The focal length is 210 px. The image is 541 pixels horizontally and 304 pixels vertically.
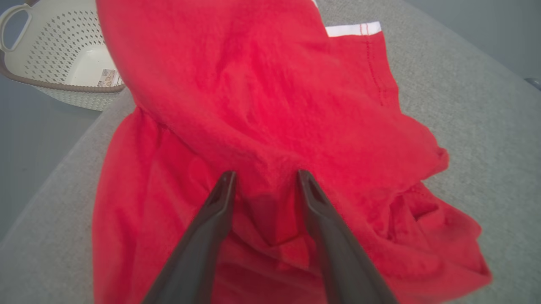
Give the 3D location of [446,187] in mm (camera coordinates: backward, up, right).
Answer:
(-149, -19, 129)

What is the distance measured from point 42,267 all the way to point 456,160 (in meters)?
0.287

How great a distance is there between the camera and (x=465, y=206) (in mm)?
147

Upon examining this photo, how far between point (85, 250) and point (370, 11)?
0.983ft

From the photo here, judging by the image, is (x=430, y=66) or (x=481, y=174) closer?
(x=481, y=174)

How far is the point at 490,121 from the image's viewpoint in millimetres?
184

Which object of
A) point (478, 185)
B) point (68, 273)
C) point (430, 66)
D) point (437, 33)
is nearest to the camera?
point (68, 273)

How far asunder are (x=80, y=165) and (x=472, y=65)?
1.190 feet

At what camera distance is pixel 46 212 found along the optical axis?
118 mm

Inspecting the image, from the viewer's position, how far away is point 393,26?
200mm

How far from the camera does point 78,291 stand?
0.351 ft

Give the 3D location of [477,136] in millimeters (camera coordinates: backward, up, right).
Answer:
(-173, 22, 180)

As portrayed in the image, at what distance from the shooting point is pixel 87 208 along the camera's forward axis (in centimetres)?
12.1

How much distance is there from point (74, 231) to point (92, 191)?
0.024m

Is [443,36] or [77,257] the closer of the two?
[77,257]

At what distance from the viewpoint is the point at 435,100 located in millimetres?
176

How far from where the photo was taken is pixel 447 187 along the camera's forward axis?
0.489 feet
